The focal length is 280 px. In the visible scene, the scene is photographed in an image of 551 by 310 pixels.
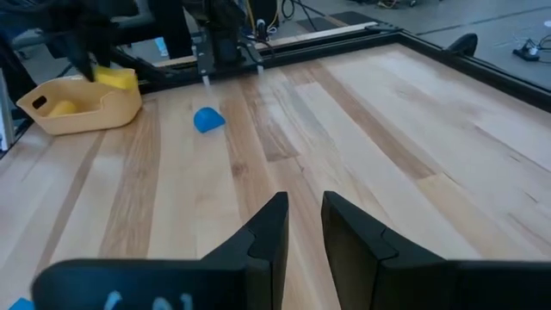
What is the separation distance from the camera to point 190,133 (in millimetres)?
403

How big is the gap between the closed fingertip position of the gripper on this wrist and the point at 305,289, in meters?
0.132

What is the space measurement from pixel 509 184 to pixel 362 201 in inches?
5.66

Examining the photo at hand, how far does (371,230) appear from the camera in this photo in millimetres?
74

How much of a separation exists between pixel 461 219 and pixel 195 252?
0.236 metres

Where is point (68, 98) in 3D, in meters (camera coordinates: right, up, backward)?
(-0.344, 0.096, -0.454)

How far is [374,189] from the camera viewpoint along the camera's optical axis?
11.22 inches

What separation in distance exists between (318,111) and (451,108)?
0.182 m

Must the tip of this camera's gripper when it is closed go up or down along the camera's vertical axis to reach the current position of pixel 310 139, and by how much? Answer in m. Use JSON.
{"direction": "up", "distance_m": 0.041}

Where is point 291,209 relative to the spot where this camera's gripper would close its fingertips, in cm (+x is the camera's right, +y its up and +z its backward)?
(0.1, -3.2, -16.6)

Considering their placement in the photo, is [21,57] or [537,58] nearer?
[21,57]

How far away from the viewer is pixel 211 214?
280 millimetres

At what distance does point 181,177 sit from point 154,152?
7.5 cm

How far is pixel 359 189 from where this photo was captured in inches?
11.26

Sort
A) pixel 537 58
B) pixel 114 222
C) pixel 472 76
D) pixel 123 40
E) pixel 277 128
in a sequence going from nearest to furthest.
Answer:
pixel 114 222
pixel 277 128
pixel 472 76
pixel 123 40
pixel 537 58

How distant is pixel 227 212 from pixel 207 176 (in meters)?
0.063

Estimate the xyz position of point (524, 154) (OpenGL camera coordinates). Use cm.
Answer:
(26.5, 0.3, -30.1)

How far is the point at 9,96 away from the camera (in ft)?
1.492

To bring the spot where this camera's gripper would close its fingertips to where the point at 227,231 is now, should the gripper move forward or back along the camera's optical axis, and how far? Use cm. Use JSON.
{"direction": "forward", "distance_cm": 15.4}

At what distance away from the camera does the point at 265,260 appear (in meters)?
0.058

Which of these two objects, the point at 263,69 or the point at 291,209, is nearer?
the point at 291,209

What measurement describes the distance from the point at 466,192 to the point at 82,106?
55.7cm

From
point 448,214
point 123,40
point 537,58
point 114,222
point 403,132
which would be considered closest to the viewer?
point 448,214

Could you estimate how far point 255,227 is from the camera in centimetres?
7.4

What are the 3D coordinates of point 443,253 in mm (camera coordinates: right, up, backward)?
(131, -77, -223)

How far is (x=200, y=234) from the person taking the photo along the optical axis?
0.262 meters

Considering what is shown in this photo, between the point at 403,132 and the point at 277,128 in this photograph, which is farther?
the point at 277,128
